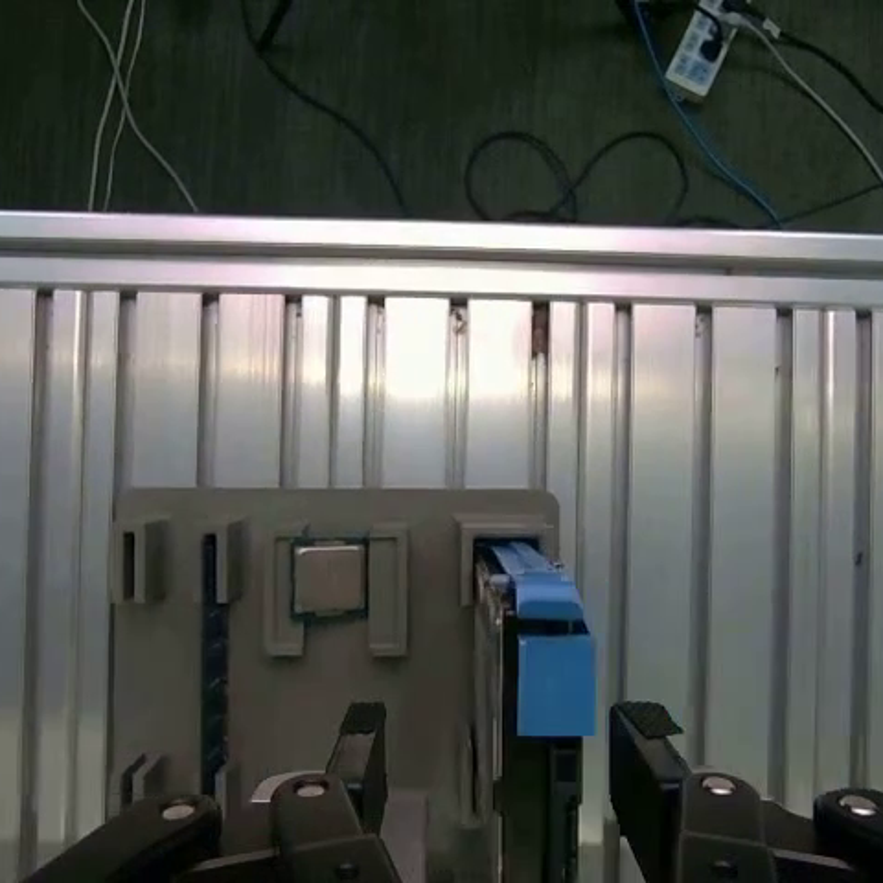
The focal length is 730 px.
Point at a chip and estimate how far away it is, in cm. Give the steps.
Position in the image: (330, 578)
Endpoints: (293, 579), (365, 579)
Size in the image = 365 - 293 = 72 px
Real size ~ 3.2 cm
Depth = focal length * real size / size in the image = 730 * 3.2 / 72 = 32.4 cm
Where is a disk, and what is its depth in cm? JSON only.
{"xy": [549, 653], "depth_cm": 19.1}
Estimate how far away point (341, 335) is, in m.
0.354
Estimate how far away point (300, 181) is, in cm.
120.8
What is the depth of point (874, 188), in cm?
122.4
